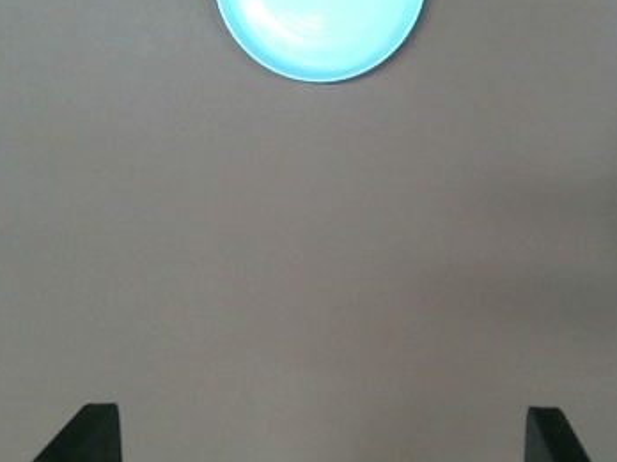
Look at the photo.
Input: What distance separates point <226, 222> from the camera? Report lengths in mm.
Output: It's roughly 656 mm from the lens.
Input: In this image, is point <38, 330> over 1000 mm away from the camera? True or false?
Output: False.
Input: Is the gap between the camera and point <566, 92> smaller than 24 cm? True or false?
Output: False.
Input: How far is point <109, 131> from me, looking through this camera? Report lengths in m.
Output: Point <109, 131> sits about 0.651 m away.
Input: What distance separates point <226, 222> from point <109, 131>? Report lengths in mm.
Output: Around 137 mm.
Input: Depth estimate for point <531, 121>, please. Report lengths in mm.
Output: The camera is 604 mm from point <531, 121>.
